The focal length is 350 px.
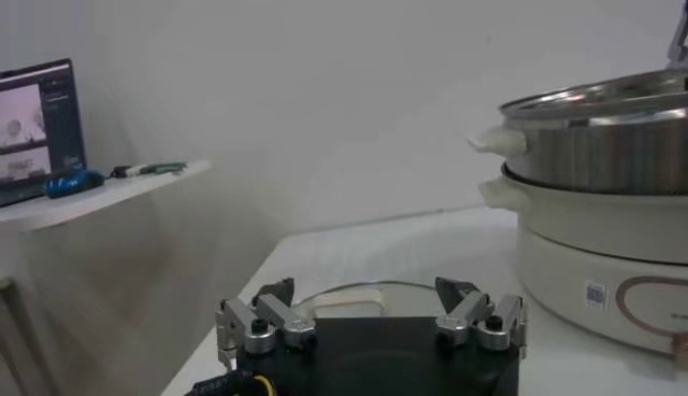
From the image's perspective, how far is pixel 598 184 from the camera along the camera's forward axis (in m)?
0.284

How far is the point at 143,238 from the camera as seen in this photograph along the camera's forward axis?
0.877 metres

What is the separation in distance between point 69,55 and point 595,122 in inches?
39.05

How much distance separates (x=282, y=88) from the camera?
29.18 inches

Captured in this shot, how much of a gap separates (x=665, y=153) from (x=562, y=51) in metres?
0.510

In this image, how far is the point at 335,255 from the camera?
64.8 centimetres

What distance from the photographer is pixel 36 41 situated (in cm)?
77.9

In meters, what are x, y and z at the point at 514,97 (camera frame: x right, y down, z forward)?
(0.328, -0.204, 0.689)

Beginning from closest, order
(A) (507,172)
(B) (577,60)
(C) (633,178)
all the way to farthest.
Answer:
(C) (633,178) < (A) (507,172) < (B) (577,60)

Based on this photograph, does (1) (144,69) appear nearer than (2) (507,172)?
No

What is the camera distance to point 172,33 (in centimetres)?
73.9

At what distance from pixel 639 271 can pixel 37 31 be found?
3.700 feet

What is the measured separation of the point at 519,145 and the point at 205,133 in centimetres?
66.5

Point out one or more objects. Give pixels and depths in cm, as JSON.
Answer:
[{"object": "steamer", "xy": [602, 151], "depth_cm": 27.4}, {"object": "laptop", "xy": [38, 124], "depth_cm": 72.0}]

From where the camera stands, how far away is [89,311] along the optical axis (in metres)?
0.956

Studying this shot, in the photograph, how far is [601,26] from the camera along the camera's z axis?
2.085 feet

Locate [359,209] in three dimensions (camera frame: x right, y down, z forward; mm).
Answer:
(27, 18, 790)

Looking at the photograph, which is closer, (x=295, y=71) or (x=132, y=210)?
(x=295, y=71)
